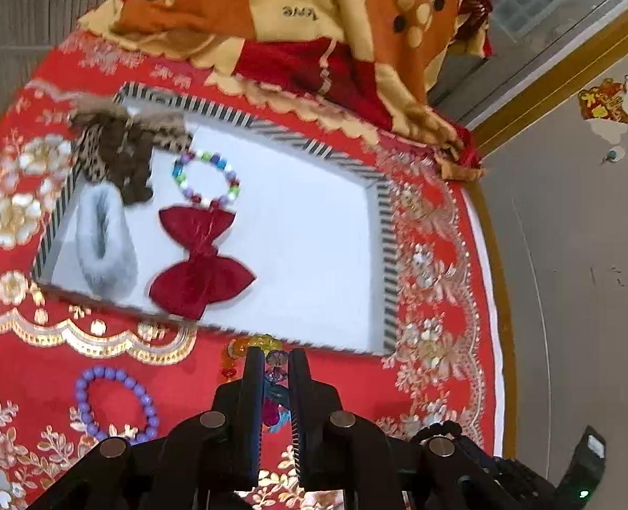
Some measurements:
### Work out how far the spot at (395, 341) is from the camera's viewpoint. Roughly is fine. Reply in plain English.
Along the camera's viewing axis, the spot at (395, 341) is 31cm out.

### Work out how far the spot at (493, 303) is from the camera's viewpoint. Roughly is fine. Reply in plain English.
Along the camera's viewing axis, the spot at (493, 303) is 51cm out.

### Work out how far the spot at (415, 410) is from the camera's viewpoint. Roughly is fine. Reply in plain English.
Along the camera's viewing axis, the spot at (415, 410) is 34cm out.

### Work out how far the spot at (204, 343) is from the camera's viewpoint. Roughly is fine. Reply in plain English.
Along the camera's viewing axis, the spot at (204, 343) is 25cm out.

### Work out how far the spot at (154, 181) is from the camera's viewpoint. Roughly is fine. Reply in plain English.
Along the camera's viewing axis, the spot at (154, 181) is 28cm out.

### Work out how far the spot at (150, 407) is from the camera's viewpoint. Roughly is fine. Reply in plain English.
Along the camera's viewing axis, the spot at (150, 407) is 20cm out.

